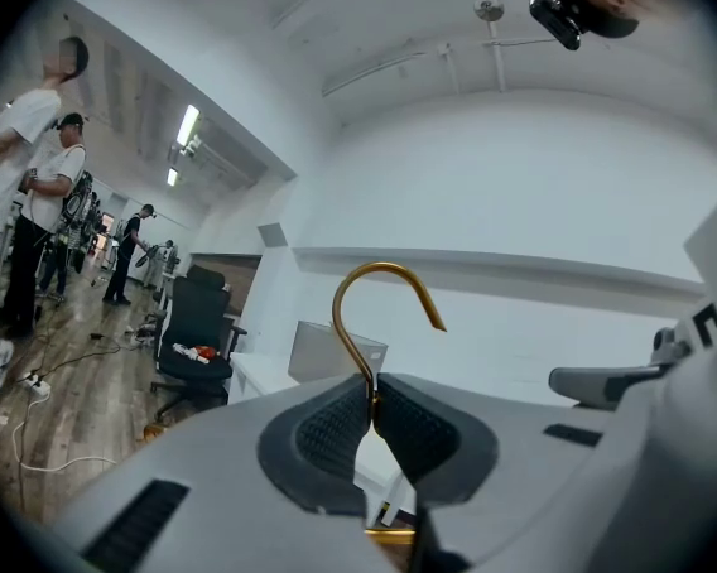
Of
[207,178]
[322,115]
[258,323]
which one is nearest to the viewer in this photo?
[258,323]

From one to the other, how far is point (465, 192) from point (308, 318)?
1.306 m

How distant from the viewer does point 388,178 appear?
1176mm

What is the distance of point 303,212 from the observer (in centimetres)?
156.2

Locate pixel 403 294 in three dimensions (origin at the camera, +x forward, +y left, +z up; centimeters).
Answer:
(105.0, -25.1, -4.7)

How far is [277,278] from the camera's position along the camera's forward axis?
56.93 inches

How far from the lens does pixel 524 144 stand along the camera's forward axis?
0.717 metres

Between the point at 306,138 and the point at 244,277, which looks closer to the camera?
the point at 306,138

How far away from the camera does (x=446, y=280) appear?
93.8 cm

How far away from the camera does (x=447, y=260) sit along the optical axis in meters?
0.932

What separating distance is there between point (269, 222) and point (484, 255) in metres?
1.582

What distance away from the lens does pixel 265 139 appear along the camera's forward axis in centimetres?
121.0

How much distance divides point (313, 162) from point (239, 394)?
1.929 meters

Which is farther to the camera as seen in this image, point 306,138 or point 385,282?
point 306,138

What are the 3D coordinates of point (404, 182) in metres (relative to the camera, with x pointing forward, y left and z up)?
(1.088, -0.289, 0.662)

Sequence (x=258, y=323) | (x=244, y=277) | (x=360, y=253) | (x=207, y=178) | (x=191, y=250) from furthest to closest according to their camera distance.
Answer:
1. (x=191, y=250)
2. (x=207, y=178)
3. (x=244, y=277)
4. (x=258, y=323)
5. (x=360, y=253)

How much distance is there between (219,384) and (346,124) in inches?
119.91

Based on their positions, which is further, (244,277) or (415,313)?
(244,277)

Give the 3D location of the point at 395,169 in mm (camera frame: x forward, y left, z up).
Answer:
(1165, -252, 807)

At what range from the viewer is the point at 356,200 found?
1268 mm

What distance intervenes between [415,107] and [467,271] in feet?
5.400

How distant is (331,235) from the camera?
1292 millimetres

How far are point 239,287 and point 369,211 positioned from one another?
6.526 ft
